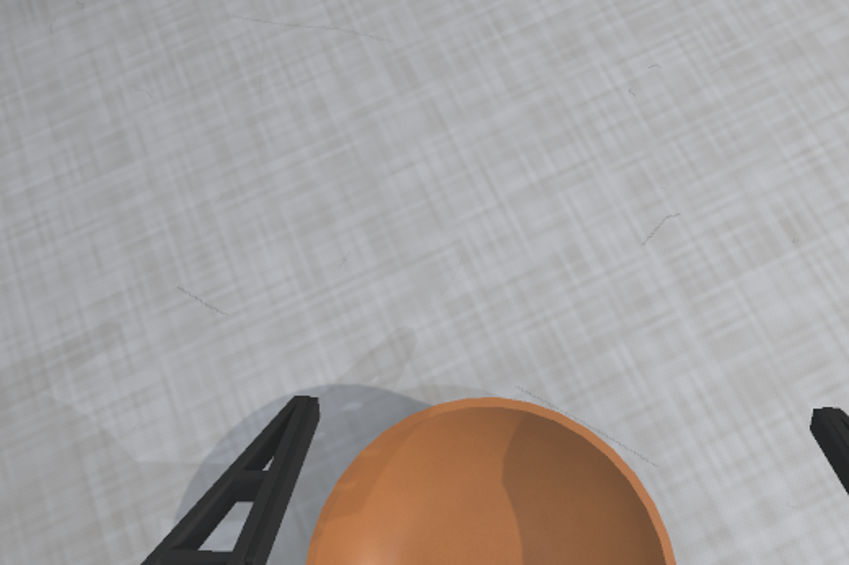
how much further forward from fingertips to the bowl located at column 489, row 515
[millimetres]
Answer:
Roughly 91 mm.
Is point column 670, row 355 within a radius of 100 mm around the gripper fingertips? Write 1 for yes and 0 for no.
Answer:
0
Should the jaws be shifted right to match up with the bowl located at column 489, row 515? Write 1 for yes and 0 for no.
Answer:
0
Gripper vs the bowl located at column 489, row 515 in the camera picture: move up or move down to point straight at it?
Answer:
Down.
